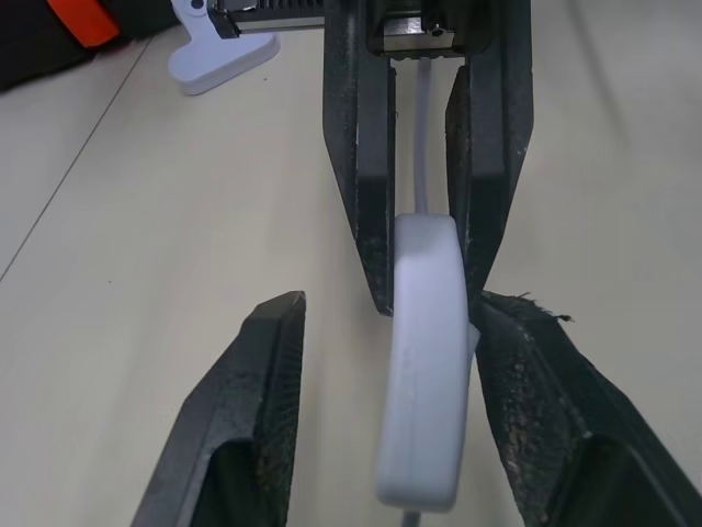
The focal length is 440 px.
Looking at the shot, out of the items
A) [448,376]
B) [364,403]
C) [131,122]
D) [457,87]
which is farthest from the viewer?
[131,122]

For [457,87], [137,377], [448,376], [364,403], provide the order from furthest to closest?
[137,377]
[364,403]
[457,87]
[448,376]

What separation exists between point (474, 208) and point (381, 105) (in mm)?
28

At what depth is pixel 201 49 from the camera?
0.939 ft

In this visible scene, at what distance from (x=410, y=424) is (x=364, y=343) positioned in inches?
3.69

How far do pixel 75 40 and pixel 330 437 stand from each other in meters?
0.35

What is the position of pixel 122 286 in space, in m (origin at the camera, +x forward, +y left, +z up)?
(0.212, 0.113, -0.010)

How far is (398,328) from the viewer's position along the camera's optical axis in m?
0.07

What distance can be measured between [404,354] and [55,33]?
0.37 metres

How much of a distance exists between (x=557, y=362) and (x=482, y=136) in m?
0.04

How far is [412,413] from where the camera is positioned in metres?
0.07

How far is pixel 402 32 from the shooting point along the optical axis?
100 millimetres

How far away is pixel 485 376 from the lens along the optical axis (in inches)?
3.57

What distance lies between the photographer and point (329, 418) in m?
0.15

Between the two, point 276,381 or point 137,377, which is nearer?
point 276,381

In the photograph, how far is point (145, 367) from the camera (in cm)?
18.3

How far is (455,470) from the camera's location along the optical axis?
0.209ft

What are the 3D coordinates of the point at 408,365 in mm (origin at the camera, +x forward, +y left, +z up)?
(70, -9, -16)

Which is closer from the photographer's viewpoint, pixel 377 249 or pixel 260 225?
pixel 377 249

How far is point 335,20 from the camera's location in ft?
0.31

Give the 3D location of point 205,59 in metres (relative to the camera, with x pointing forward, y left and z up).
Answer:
(0.279, 0.095, 0.134)

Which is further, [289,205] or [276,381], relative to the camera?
[289,205]
